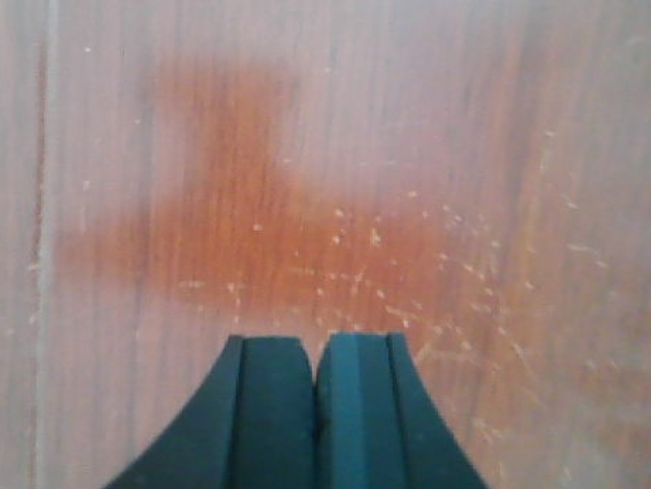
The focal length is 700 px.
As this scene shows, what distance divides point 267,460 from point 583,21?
7.79 inches

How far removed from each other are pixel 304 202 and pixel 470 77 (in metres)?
0.069

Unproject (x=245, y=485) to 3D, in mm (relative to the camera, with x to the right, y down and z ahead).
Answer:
(-9, 27, 79)

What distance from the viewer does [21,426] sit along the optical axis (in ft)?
0.776

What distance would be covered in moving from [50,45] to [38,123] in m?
0.024

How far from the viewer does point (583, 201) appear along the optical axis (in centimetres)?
24.3

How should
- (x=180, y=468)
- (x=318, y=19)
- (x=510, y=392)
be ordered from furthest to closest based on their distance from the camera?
(x=510, y=392), (x=318, y=19), (x=180, y=468)

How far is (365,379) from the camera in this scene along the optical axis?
0.096 meters

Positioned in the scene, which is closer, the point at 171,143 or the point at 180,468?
the point at 180,468

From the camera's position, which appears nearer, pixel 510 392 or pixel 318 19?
pixel 318 19

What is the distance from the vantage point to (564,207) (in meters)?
0.243

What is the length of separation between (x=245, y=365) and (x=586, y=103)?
0.177 m

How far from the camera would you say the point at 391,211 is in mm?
236

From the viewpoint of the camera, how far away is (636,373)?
26.1 cm

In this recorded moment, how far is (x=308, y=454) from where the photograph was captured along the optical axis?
0.084 m

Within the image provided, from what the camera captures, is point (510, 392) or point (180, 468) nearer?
point (180, 468)

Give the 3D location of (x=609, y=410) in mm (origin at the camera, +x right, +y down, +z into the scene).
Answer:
(104, 61, 264)

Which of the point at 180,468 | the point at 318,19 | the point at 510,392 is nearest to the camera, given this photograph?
the point at 180,468

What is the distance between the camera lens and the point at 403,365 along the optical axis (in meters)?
0.101

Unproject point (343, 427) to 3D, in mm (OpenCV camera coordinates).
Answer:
(2, 22, 86)

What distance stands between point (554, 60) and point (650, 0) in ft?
0.118

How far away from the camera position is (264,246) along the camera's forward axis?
23.6 cm

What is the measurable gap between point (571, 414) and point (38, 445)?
0.187m
